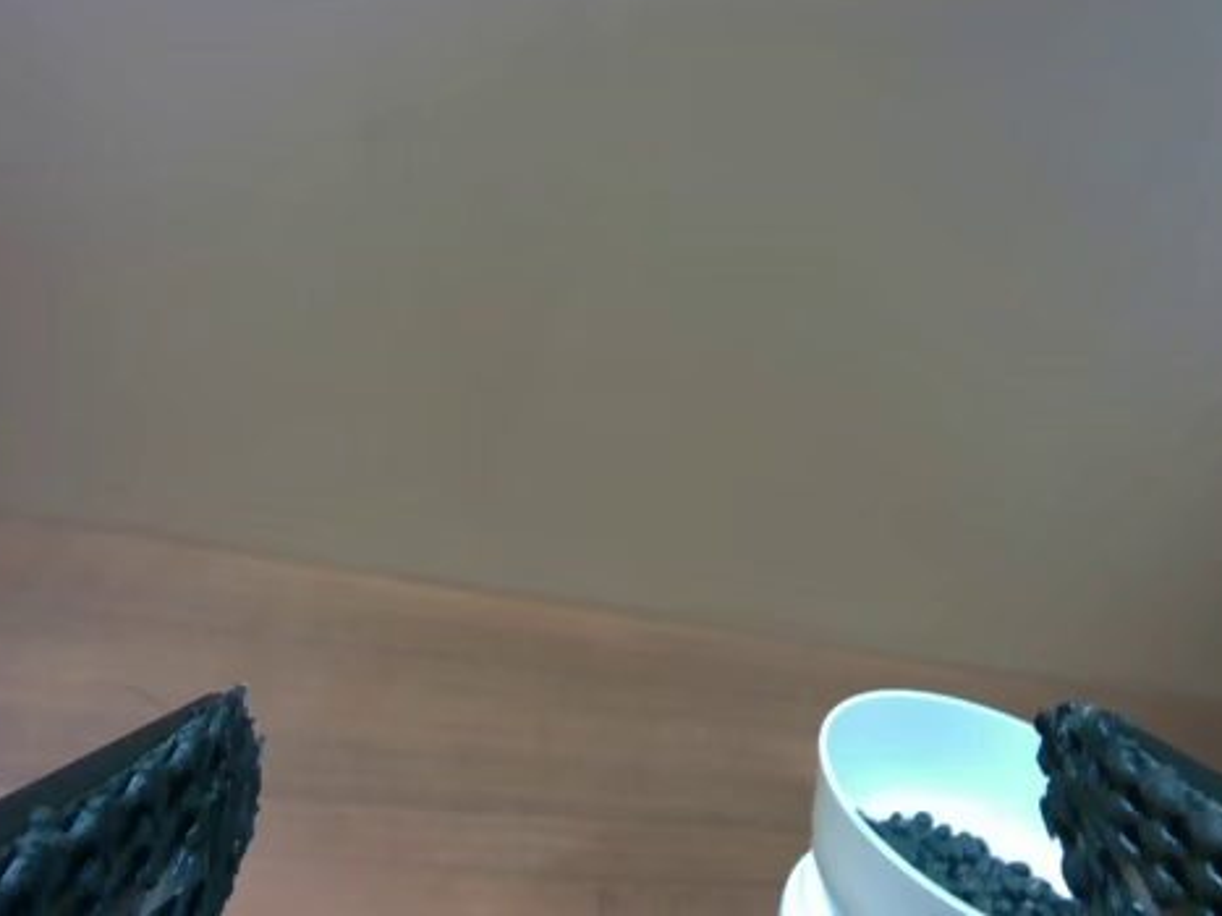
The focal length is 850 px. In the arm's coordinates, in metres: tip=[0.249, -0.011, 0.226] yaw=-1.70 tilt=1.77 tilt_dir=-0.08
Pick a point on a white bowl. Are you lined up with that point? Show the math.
White bowl: pixel (927, 755)
Where the gripper would land if it went straight down: below the image
Gap right in the image ≈ 0.173 m
Gap up in the image ≈ 0.291 m
Image right, in the arm's axes = (cos(yaw), sin(yaw)) = (cos(-1.70), sin(-1.70)) = (-0.129, -0.992)
Image up, in the arm's axes = (-sin(yaw), cos(yaw)) = (0.992, -0.129)
Move = gap right × image right + gap up × image up = 0.173 × (-0.129, -0.992) + 0.291 × (0.992, -0.129) = (0.266, -0.209) m
Goal = tip + move = (0.249, -0.011) + (0.266, -0.209) = (0.515, -0.220) m
Length of the move = √(0.266² + (-0.209)²) = 0.338 m
Lined up (within 0.02 m)? 0.338 ≥ 0.02, so no
